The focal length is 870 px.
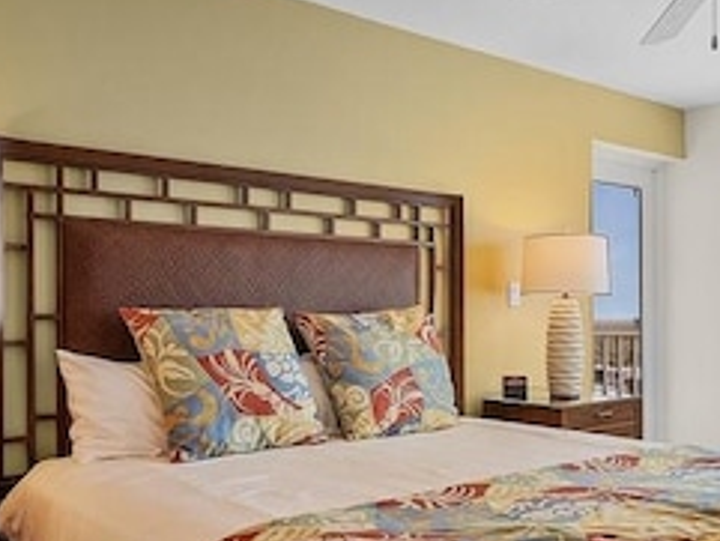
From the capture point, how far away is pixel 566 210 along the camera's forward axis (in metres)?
5.02

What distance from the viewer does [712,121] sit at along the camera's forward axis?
5497 millimetres

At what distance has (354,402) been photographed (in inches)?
131

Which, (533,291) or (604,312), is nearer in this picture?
(533,291)

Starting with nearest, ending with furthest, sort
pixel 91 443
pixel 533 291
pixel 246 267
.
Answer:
1. pixel 91 443
2. pixel 246 267
3. pixel 533 291

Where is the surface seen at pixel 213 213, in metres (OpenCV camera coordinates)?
(-0.59, -0.23, 3.66)

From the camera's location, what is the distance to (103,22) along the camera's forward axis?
339 cm

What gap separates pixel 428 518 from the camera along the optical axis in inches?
78.9

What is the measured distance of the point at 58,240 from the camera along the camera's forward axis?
10.6 ft

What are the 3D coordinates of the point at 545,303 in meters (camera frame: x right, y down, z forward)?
(1.08, 0.19, 4.93)

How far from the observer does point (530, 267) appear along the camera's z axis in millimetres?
4517

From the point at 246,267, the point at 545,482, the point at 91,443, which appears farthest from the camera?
the point at 246,267

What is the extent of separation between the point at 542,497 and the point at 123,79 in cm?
226

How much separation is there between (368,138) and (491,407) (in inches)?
58.1

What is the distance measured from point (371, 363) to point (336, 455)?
62 cm

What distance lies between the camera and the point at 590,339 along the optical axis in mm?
5211

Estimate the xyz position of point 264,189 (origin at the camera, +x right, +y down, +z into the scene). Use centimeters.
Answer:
(-39, -34, 378)

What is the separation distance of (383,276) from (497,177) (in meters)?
1.02

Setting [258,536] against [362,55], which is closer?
[258,536]

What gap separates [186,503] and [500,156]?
2.98 meters

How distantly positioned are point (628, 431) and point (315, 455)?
2.27 meters

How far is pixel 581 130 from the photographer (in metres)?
5.09

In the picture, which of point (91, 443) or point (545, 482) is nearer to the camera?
point (545, 482)
